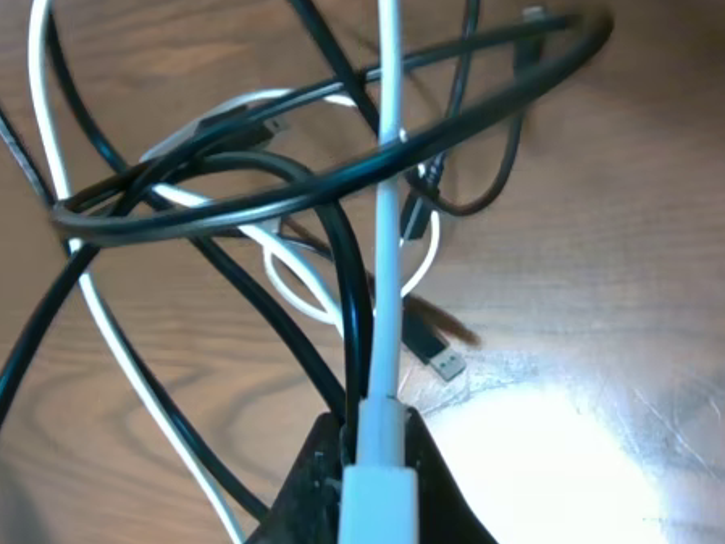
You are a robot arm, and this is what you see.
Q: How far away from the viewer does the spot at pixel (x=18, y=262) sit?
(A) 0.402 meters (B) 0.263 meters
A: A
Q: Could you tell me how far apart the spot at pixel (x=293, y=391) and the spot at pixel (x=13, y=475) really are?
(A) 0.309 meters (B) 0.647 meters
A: A
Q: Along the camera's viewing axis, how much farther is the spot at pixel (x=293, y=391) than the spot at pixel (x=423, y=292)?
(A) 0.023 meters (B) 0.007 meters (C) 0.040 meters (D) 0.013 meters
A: C
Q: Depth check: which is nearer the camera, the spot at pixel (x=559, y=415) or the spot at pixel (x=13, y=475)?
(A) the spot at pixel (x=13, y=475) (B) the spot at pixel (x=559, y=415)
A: B
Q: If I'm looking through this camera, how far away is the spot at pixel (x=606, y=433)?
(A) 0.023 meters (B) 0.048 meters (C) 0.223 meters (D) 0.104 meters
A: C
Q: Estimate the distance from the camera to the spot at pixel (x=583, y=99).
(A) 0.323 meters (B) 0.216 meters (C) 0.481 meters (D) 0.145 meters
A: B
